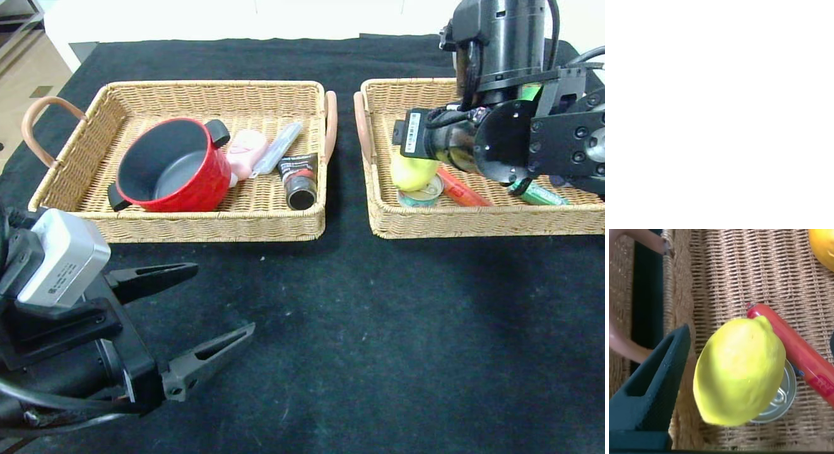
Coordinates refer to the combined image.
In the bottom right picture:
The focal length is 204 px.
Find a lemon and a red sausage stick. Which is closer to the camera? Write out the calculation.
Lemon: pixel (739, 371), depth ≈ 11.4 cm
Red sausage stick: pixel (812, 369), depth ≈ 19.4 cm
Depths: 11.4 < 19.4
Answer: lemon
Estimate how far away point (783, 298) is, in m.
0.24
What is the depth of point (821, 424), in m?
0.21
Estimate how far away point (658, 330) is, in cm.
23.9
